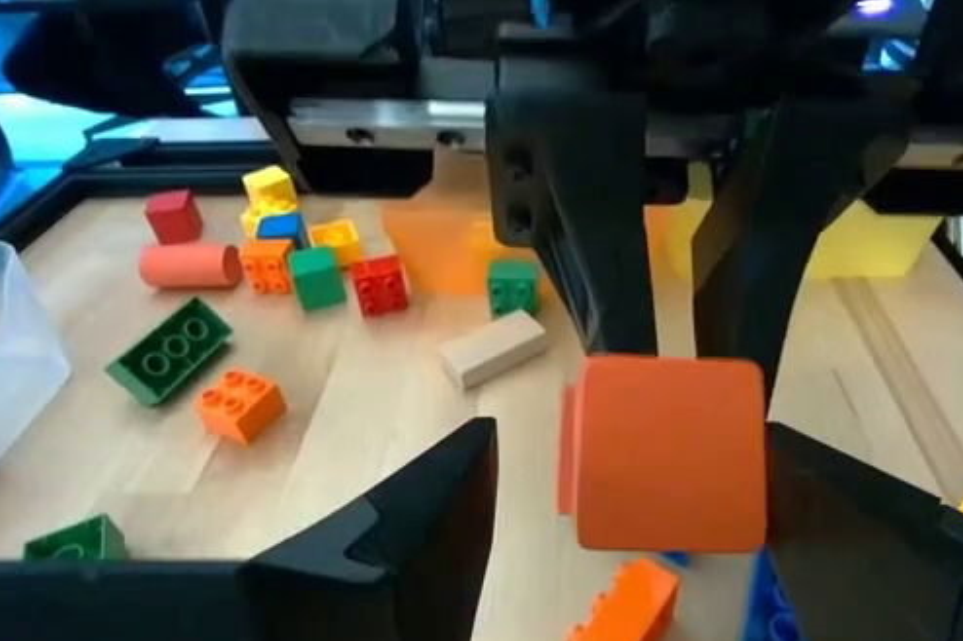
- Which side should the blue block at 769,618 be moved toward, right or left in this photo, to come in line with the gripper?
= left
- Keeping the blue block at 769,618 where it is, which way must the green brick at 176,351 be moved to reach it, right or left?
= right
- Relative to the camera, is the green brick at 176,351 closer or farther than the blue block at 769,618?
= farther
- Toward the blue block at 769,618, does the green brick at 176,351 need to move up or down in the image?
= down
